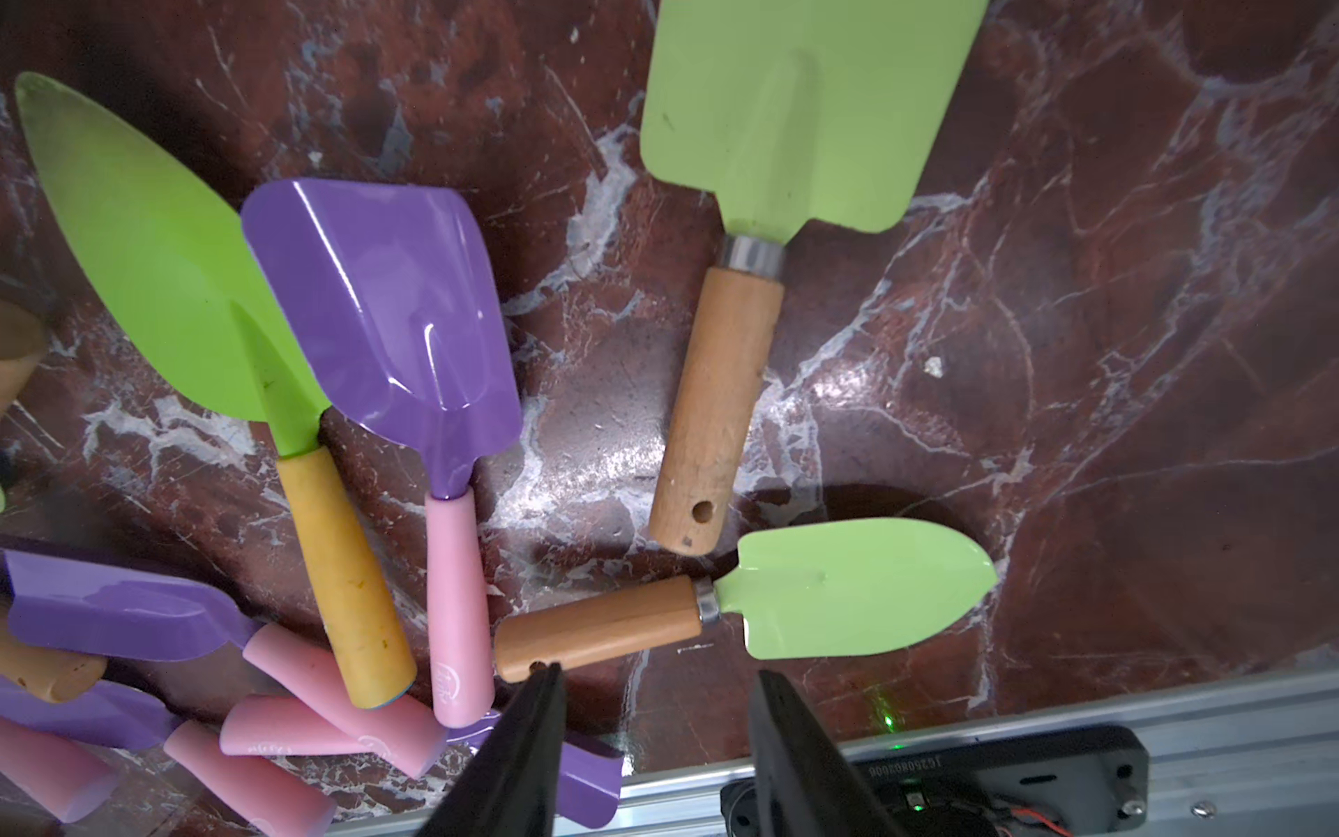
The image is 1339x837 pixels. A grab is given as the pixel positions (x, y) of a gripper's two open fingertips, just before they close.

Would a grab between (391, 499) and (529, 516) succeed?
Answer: Yes

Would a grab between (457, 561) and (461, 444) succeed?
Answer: No

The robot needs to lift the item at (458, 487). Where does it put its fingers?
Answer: [[387, 503], [530, 499]]

